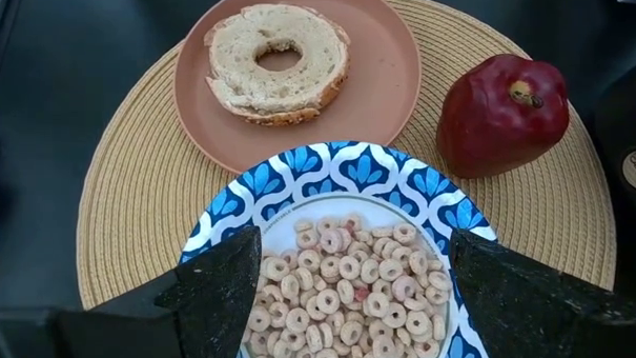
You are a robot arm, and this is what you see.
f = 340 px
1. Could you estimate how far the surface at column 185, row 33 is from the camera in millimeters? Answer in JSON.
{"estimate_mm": 306}
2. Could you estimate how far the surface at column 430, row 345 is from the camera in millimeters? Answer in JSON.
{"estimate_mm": 190}
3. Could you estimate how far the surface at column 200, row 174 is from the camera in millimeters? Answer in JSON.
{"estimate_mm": 255}
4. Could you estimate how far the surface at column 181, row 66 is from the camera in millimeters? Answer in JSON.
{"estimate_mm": 263}
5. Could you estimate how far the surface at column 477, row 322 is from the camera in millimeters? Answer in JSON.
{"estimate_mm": 89}
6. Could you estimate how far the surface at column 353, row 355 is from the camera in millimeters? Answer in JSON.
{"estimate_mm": 191}
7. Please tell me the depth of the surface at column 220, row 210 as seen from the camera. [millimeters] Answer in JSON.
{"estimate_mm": 197}
